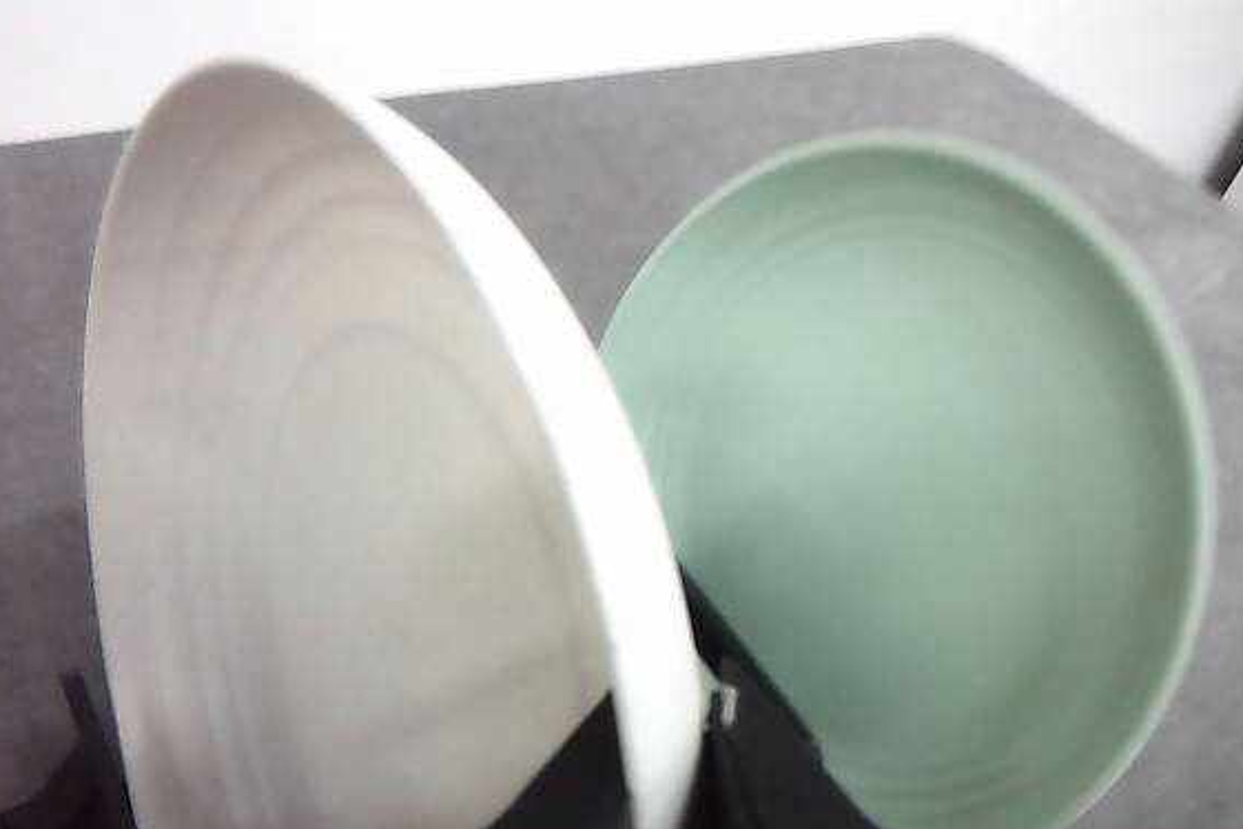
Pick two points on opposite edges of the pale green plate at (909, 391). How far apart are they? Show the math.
True span ≈ 19.4 cm
Edge pixels: (744, 177), (1142, 742)
Apparent span = √((1142 − 744)² + (742 − 177)²) = 691 px
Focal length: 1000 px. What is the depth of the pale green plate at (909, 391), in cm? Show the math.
Depth = focal length × true span ÷ apparent span = 1000 × 19.4 ÷ 691 = 28.1 cm
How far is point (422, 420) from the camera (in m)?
0.161
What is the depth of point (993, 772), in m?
0.265
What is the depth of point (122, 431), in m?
0.226
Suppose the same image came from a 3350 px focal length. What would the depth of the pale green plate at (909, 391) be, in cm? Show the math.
Depth = focal length × true span ÷ apparent span = 3350 × 19.4 ÷ 691 = 94.1 cm
